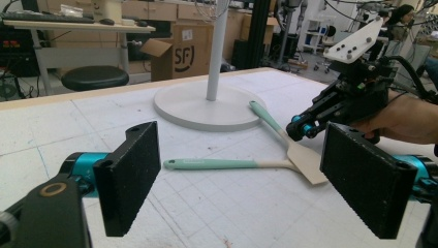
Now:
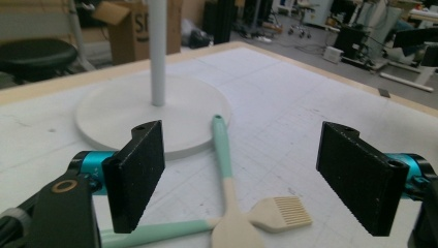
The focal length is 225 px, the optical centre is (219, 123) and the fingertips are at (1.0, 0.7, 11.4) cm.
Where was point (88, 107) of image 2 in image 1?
[162, 98]
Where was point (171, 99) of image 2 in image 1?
[220, 97]
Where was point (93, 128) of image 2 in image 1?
[169, 110]
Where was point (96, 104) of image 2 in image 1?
[167, 97]
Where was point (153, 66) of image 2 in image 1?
[210, 74]
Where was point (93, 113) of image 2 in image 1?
[166, 101]
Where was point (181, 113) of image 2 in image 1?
[229, 105]
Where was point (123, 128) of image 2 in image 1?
[189, 112]
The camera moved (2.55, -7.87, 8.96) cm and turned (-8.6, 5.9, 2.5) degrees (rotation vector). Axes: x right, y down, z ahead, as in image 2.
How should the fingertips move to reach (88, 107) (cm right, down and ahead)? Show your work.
In image 1: (162, 98)
Lens distortion: small
Without the rotation = (162, 98) rotated by (8.6, -5.9, -2.5) degrees = (133, 65)
Shift in x = 133 - 88 = 45 px
Pixels from centre = 133 - 219 = -86 px
Depth = (focal length × move right - pixels from centre × move ahead) / shift = (225 × 2.55 - (-86) × 8.96) / 45 = (573.75 - (-770.56)) / 45 = 1344.31 / 45 = 29.9 cm
Right of the camera ≈ -17.6 cm
Down from the camera ≈ -2.1 cm
From the fingertips = (right, down, depth) - fingertips = (-17.6, -2.1, 29.9) - (1.0, 0.7, 11.4) = (-18.6, -2.8, 18.5) cm
Would the fingertips close on that exact spot? no
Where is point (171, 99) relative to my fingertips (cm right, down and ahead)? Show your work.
In image 1: (220, 97)
Lens distortion: small
Without the rotation = (220, 97) rotated by (8.6, -5.9, -2.5) degrees = (194, 62)
Shift in y = 62 - 99 = -37 px
Pixels from centre = 62 - 123 = -61 px
Depth = (focal length × move down - pixels from centre × move ahead) / shift = (225 × (-7.87) - (-61) × 8.96) / (-37) = (-1770.75 - (-546.56)) / (-37) = -1224.19 / (-37) = 33.1 cm
Right of the camera = (x - centre x) × depth / focal length = (171 - 219) × 33.1 / 225 = -7.1 cm
Down from the camera = (y - centre y) × depth / focal length = (99 - 123) × 33.1 / 225 = -3.5 cm
From the fingertips = (right, down, depth) - fingertips = (-7.1, -3.5, 33.1) - (1.0, 0.7, 11.4) = (-8.1, -4.2, 21.7) cm
Would the fingertips close on that exact spot? no
